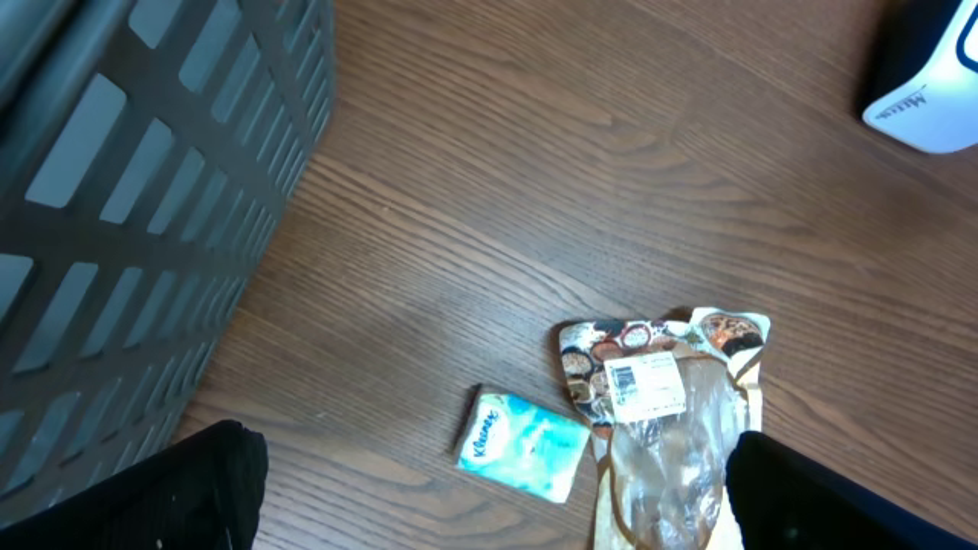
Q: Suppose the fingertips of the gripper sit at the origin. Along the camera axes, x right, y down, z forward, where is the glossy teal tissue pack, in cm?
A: [2.0, 7.1, 21.4]
